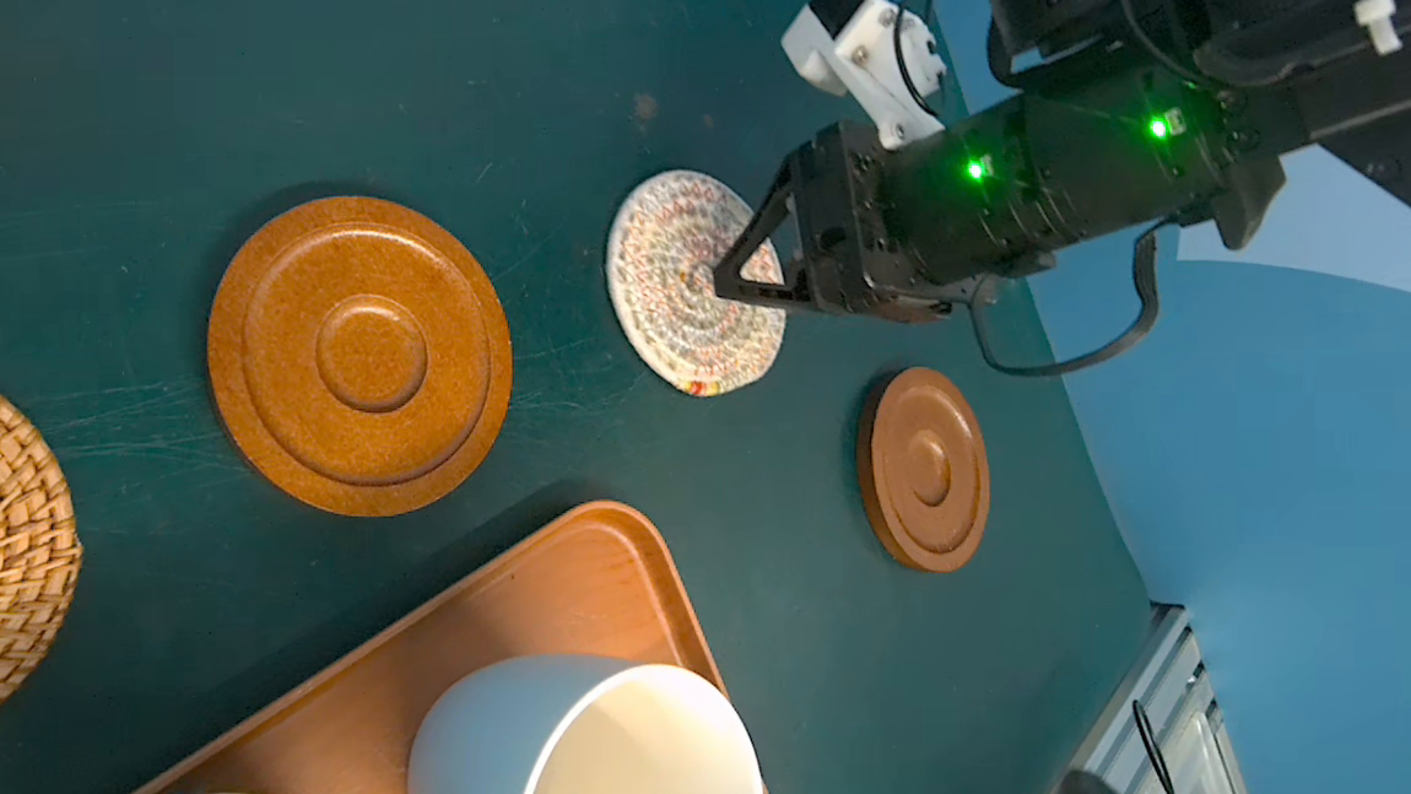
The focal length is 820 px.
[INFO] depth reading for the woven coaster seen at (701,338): 15.3 inches.
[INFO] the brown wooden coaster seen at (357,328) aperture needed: 4.2 inches.
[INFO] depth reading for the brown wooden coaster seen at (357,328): 11.7 inches.
